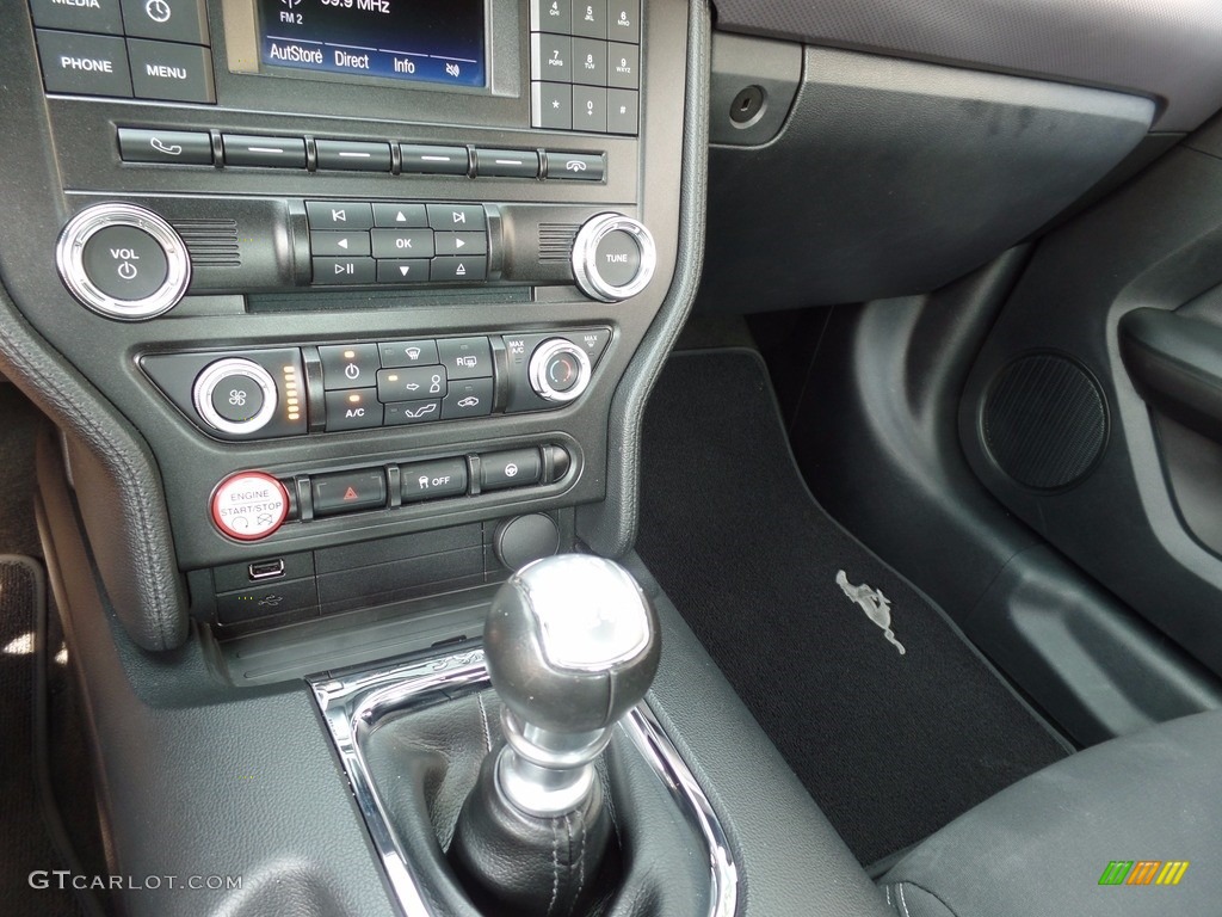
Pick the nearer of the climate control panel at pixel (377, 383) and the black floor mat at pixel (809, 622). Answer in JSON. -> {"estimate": "climate control panel"}
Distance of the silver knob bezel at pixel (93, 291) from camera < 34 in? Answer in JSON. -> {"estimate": true}
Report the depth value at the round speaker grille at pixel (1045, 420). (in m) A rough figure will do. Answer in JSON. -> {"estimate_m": 0.97}
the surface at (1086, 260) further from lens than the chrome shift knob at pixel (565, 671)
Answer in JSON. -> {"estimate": true}
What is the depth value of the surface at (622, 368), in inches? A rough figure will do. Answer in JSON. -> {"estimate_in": 23}
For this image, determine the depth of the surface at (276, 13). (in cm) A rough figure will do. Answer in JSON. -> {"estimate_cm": 47}
